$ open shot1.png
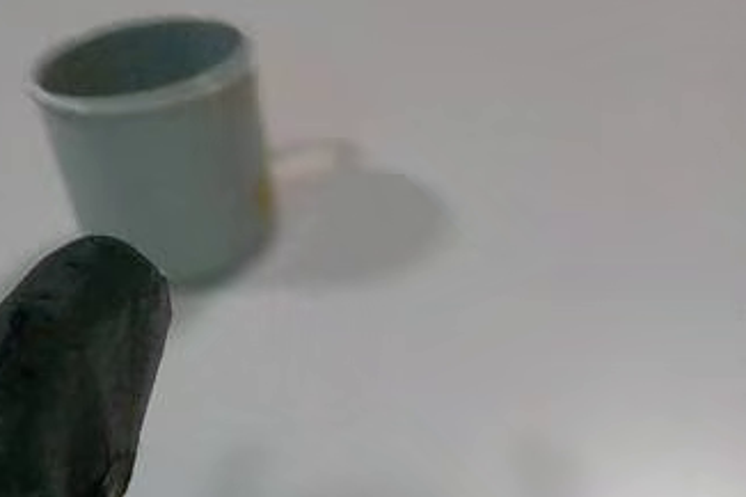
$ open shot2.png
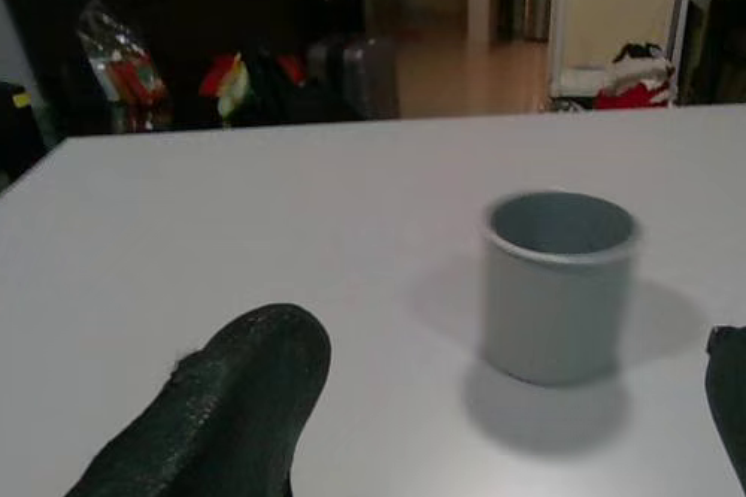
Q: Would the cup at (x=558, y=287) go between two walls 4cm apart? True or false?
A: False
